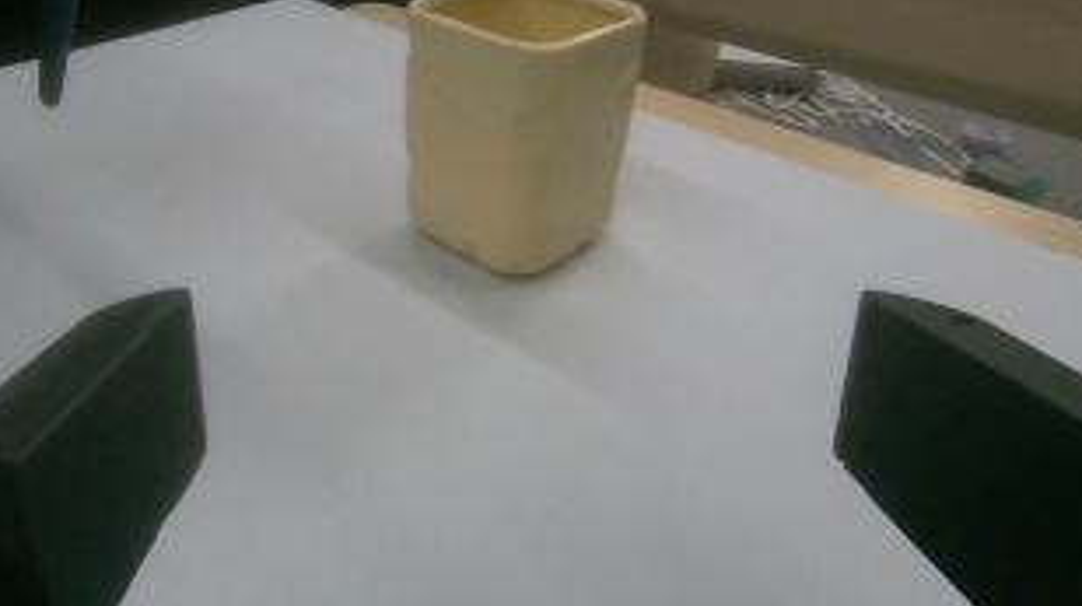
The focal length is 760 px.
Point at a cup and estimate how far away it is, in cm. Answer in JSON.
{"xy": [526, 47], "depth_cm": 28.3}
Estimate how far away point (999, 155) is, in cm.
193.7
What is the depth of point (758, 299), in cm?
34.6
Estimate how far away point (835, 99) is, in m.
2.305
